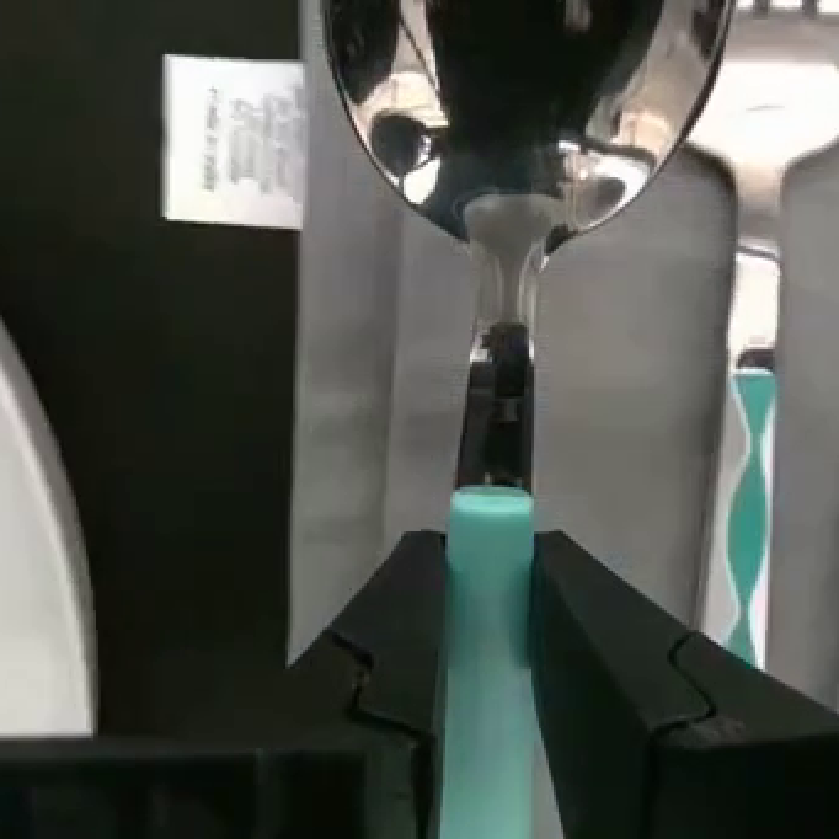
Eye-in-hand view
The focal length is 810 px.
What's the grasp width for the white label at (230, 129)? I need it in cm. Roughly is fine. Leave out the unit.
2
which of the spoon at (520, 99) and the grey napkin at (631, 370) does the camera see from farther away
grey napkin
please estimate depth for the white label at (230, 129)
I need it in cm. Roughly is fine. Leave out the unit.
13
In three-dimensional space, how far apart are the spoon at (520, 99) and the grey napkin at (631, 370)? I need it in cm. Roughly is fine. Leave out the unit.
4
